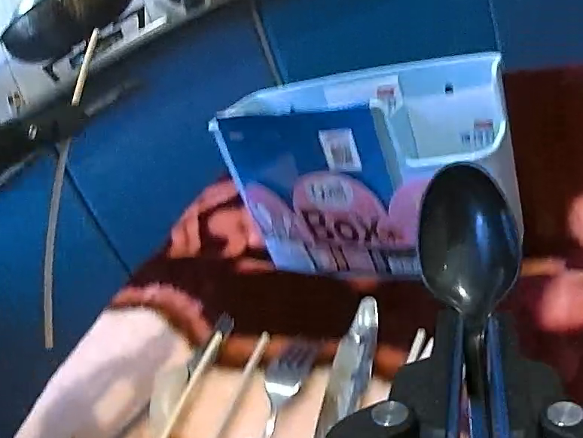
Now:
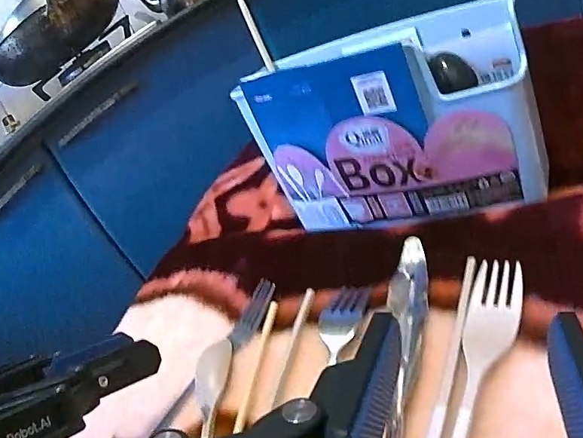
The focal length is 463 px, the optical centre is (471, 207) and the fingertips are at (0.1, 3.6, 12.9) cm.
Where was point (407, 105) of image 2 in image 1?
[373, 166]
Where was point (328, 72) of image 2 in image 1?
[296, 123]
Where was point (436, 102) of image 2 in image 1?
[402, 167]
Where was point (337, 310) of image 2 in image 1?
[285, 362]
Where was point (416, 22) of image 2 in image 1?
[401, 71]
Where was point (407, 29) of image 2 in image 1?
[391, 77]
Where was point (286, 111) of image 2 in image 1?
[257, 153]
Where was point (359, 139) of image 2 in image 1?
[324, 193]
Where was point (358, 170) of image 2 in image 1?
[323, 223]
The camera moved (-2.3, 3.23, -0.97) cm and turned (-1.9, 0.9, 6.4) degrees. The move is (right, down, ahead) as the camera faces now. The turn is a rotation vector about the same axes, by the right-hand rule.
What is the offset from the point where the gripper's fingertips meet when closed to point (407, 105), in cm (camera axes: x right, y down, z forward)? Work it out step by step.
Same point in image 1: (373, 166)
Lens distortion: small
With the camera's turn undone = (373, 166) rotated by (1.9, -0.9, -6.4) degrees = (360, 162)
Disparity in y = 162 - 105 = 57 px
Pixels from centre = 162 - 207 = -45 px
Depth = (focal length * move down - pixels from centre * move ahead) / disparity = (463 * 3.23 - (-45) * (-0.97)) / 57 = (1495.49 - 43.65) / 57 = 1451.84 / 57 = 25.5 cm
Right of the camera ≈ -3.6 cm
Down from the camera ≈ -5.8 cm
From the fingertips = (right, down, depth) - fingertips = (-3.6, -5.8, 25.5) - (0.1, 3.6, 12.9) = (-3.7, -9.4, 12.6) cm
Between the fingers? no
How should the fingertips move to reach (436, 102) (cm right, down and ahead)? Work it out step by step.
Same point in image 1: (402, 167)
Lens distortion: small
With the camera's turn undone = (402, 167) rotated by (1.9, -0.9, -6.4) degrees = (389, 160)
Disparity in y = 160 - 102 = 58 px
Pixels from centre = 160 - 207 = -47 px
Depth = (focal length * move down - pixels from centre * move ahead) / disparity = (463 * 3.23 - (-47) * (-0.97)) / 58 = (1495.49 - 45.59) / 58 = 1449.9 / 58 = 25.0 cm
Right of the camera = (x - centre x) * depth / focal length = (436 - 471) * 25.0 / 463 = -1.9 cm
Down from the camera = (y - centre y) * depth / focal length = (102 - 207) * 25.0 / 463 = -5.7 cm
From the fingertips = (right, down, depth) - fingertips = (-1.9, -5.7, 25.0) - (0.1, 3.6, 12.9) = (-2.0, -9.3, 12.1) cm
Between the fingers? no
